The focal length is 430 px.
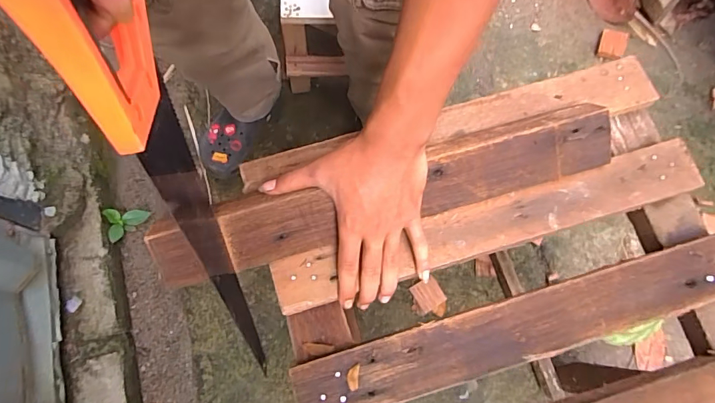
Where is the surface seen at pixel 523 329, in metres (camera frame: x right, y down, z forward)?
(0.159, 0.122, 0.407)

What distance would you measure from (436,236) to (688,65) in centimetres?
93.3

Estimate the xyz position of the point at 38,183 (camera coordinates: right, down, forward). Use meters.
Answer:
(-0.591, -0.034, 0.790)

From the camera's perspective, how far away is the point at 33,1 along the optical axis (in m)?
0.177

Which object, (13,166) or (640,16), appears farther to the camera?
(640,16)

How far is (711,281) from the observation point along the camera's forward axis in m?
0.418

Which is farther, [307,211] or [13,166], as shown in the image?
[13,166]

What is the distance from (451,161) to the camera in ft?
1.360

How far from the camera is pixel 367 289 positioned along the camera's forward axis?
0.409 metres

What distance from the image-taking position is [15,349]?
627 mm

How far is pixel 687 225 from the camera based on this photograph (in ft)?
1.478

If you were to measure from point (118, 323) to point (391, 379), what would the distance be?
24.29 inches

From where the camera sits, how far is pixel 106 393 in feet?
2.408

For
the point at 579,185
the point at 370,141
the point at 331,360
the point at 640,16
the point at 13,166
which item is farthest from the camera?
the point at 640,16

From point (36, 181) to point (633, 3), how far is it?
134.1cm

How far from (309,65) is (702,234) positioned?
27.00 inches

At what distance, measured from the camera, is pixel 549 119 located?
42.8 cm

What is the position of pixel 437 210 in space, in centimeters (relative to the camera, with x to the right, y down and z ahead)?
(7.9, 0.9, 42.3)

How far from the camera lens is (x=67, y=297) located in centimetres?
77.4

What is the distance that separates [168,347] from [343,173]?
0.648 m

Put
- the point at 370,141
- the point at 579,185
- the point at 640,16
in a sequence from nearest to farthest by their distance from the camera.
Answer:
1. the point at 370,141
2. the point at 579,185
3. the point at 640,16

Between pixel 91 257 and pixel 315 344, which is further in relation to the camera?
pixel 91 257

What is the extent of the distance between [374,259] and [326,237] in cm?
5.3
